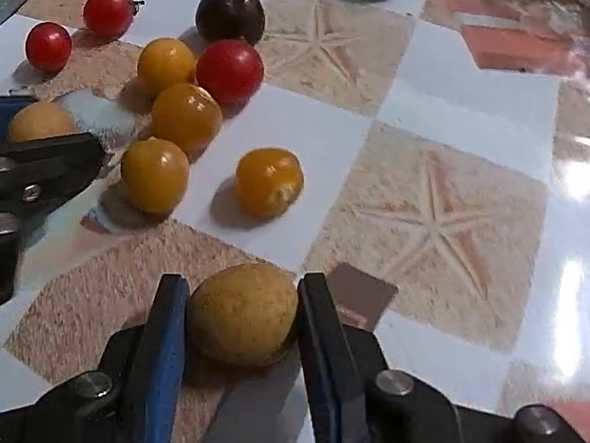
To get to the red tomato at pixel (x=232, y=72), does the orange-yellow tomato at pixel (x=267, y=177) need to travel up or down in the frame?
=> up
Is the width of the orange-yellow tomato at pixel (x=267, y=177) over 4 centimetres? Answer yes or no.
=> no
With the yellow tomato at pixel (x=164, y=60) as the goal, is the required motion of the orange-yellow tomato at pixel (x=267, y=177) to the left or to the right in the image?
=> left
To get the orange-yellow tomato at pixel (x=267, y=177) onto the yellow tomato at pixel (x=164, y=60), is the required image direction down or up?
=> up
